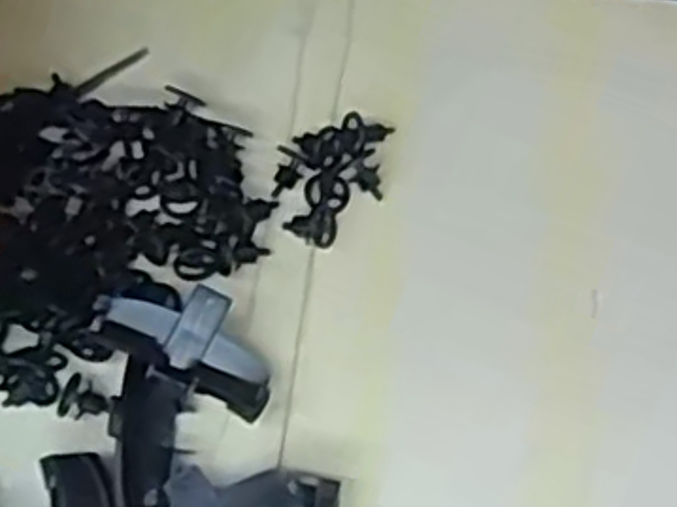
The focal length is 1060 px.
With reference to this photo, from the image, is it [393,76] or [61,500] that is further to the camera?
[393,76]

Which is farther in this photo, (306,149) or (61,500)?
(306,149)

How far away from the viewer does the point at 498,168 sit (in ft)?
0.855

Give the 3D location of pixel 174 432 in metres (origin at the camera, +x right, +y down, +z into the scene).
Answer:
(-0.038, 0.041, 0.246)

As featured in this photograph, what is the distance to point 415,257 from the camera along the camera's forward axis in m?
0.255

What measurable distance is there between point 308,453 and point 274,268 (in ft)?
0.148

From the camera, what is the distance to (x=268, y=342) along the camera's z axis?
0.826 ft

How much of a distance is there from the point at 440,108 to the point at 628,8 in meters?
0.056

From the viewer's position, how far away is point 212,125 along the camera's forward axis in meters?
0.265

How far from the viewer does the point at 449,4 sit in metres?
0.279

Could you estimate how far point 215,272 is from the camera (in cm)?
25.6

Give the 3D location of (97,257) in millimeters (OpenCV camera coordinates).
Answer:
(-57, 1, 254)

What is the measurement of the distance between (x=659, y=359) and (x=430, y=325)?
0.055 metres

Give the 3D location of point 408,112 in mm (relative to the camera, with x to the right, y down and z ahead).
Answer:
(18, -35, 267)

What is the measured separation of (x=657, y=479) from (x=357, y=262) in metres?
0.087

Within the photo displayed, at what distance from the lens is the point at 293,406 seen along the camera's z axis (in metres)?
0.247

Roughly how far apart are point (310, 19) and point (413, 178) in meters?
0.052

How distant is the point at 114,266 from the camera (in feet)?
0.836

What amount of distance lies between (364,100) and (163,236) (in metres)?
0.061

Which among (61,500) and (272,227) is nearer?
(61,500)

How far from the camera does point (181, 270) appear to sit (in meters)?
0.254
